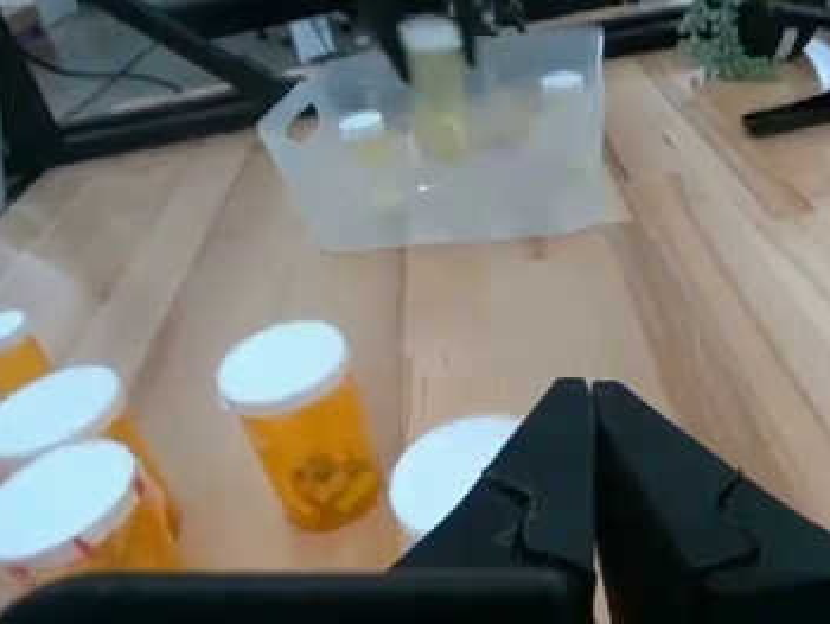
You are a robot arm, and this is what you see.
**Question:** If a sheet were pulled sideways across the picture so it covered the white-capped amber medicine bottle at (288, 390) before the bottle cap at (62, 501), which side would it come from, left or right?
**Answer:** Right.

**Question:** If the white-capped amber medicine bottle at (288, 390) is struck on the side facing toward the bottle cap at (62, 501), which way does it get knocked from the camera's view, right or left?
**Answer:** Right.

